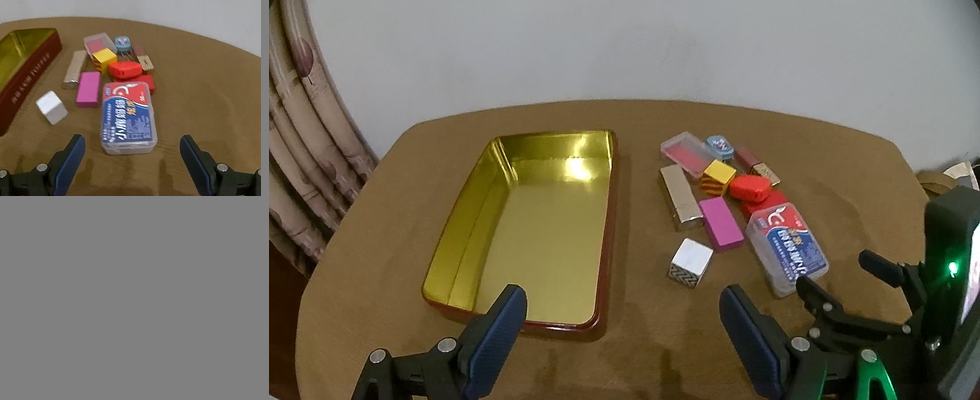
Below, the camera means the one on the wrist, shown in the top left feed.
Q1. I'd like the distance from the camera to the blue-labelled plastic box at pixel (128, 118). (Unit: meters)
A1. Around 0.181 meters.

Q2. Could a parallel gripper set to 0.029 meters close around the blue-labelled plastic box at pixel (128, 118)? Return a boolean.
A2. False

